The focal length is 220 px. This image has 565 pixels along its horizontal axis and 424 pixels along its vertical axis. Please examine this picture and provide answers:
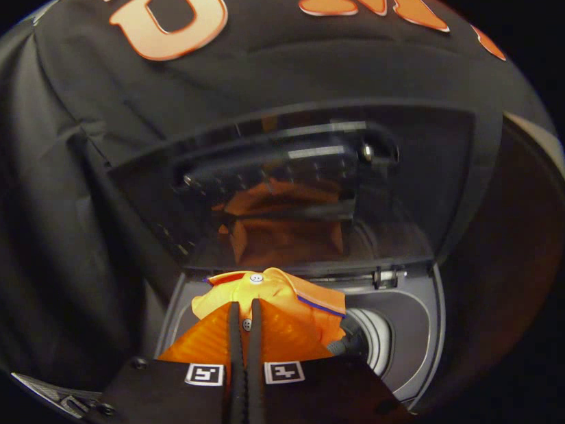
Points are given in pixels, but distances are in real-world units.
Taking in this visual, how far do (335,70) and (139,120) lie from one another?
56.6 centimetres

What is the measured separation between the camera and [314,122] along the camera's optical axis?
16.3 cm

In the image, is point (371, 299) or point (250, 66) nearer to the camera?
point (371, 299)

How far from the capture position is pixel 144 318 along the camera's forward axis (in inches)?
24.42

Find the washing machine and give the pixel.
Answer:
(410, 342)

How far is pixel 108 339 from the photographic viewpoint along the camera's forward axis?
0.44 meters

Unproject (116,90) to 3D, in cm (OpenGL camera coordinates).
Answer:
(-46.7, 41.8, -40.7)

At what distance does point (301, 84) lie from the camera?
0.41 metres

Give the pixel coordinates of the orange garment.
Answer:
(273,295)

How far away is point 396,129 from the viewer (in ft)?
0.52

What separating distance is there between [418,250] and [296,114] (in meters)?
0.23

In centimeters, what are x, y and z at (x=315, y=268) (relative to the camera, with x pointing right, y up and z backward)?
(4.4, -8.2, -27.5)

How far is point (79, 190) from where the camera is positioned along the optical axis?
1.358ft

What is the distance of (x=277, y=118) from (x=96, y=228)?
2.079 ft

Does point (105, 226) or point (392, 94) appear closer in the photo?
point (392, 94)

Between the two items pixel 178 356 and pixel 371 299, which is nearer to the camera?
pixel 178 356

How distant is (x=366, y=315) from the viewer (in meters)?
0.28

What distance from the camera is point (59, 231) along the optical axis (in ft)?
1.17

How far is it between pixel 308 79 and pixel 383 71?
18.0 cm

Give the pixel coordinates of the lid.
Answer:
(294, 185)
